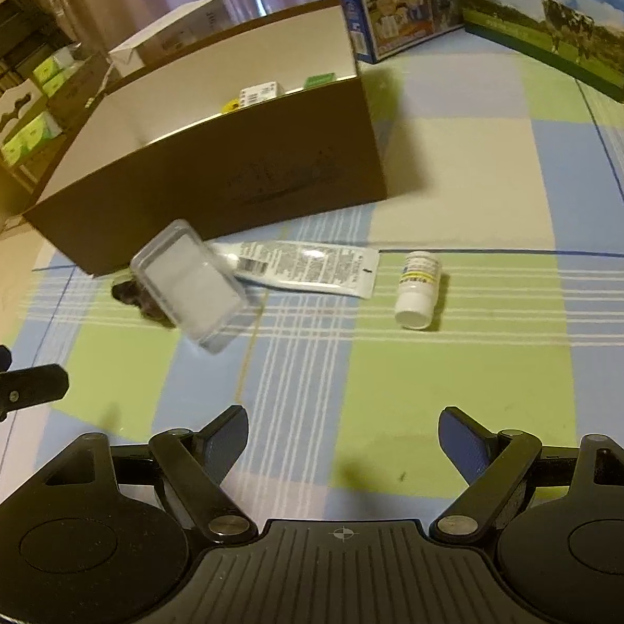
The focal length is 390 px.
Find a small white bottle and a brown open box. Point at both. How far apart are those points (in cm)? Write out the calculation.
Small white bottle: at (419, 290), depth ≈ 24.3 cm
Brown open box: at (219, 178), depth ≈ 28.0 cm
Difference in the image plane ≈ 17.2 cm
Depth difference = 28.0 − 24.3 = 3.7 cm
Distance = √(difference in the image plane² + depth difference²) = √(17.2² + 3.7²) = 17.6 cm
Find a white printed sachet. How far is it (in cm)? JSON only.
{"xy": [312, 267], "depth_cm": 29.6}
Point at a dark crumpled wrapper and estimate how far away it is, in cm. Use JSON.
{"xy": [133, 292], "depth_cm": 28.1}
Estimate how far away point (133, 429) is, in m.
0.27
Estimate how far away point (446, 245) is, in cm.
28.3
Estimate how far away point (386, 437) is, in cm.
22.7
